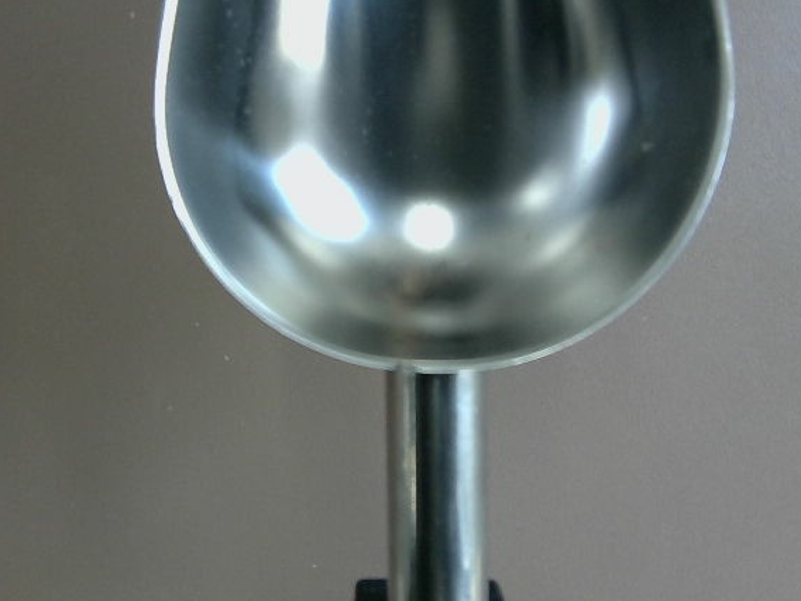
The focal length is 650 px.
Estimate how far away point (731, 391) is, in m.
0.227
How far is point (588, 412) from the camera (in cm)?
23.0
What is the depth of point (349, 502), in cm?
23.8
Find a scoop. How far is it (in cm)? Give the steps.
Location: (442, 137)
Edges: (206, 262), (669, 262)
Size in the image = 669 - 206 = 463 px
Physical size ≈ 9.4 cm
Depth = focal length × physical size / size in the image = 650 × 9.4 / 463 = 13.2 cm
